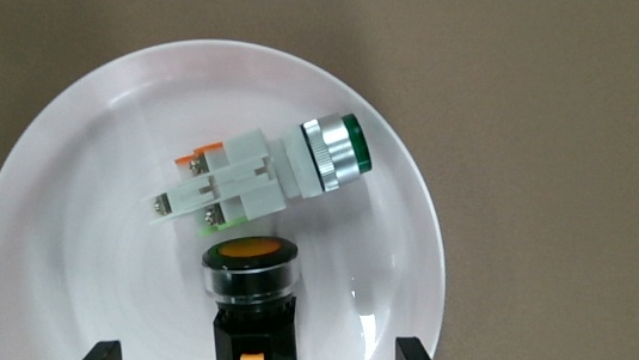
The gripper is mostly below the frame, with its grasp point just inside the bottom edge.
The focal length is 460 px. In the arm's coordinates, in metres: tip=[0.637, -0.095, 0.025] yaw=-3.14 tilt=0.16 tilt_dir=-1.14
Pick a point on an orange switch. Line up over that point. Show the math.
Orange switch: at (251, 333)
Going straight down, the gripper lands at: (258, 347)
Offset right in the image ≈ -0.001 m
Offset up in the image ≈ 0.007 m
Image right, in the arm's axes = (cos(yaw), sin(yaw)) = (cos(-3.14), sin(-3.14)) = (-1.000, -0.002)
Image up, in the arm's axes = (-sin(yaw), cos(yaw)) = (0.002, -1.000)
Move = offset right * image right + offset up * image up = -0.001 * (-1.000, -0.002) + 0.007 * (0.002, -1.000) = (0.001, -0.007) m
Target = tip + move = (0.637, -0.095) + (0.001, -0.007) = (0.638, -0.102) m
Distance to move = sqrt(0.001^2 + (-0.007)^2) = 0.007 m
Already lined up (within 0.02 m)? 0.007 < 0.02, so yes
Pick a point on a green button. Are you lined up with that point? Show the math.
Green button: at (263, 177)
Going straight down, the gripper lands at: (258, 347)
Offset right in the image ≈ 0.003 m
Offset up in the image ≈ 0.060 m
Image right, in the arm's axes = (cos(yaw), sin(yaw)) = (cos(-3.14), sin(-3.14)) = (-1.000, -0.002)
Image up, in the arm's axes = (-sin(yaw), cos(yaw)) = (0.002, -1.000)
Move = offset right * image right + offset up * image up = 0.003 * (-1.000, -0.002) + 0.060 * (0.002, -1.000) = (-0.003, -0.060) m
Target = tip + move = (0.637, -0.095) + (-0.003, -0.060) = (0.634, -0.155) m
Distance to move = sqrt((-0.003)^2 + (-0.060)^2) = 0.060 m
Lined up (within 0.02 m)? 0.060 >= 0.02, so no
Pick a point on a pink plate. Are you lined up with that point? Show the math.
Pink plate: at (48, 200)
Going straight down, the gripper lands at: (258, 347)
Offset right in the image ≈ -0.093 m
Offset up in the image ≈ 0.052 m
Image right, in the arm's axes = (cos(yaw), sin(yaw)) = (cos(-3.14), sin(-3.14)) = (-1.000, -0.002)
Image up, in the arm's axes = (-sin(yaw), cos(yaw)) = (0.002, -1.000)
Move = offset right * image right + offset up * image up = -0.093 * (-1.000, -0.002) + 0.052 * (0.002, -1.000) = (0.093, -0.052) m
Target = tip + move = (0.637, -0.095) + (0.093, -0.052) = (0.730, -0.147) m
Distance to move = sqrt(0.093^2 + (-0.052)^2) = 0.107 m
Lined up (within 0.02 m)? 0.107 >= 0.02, so no
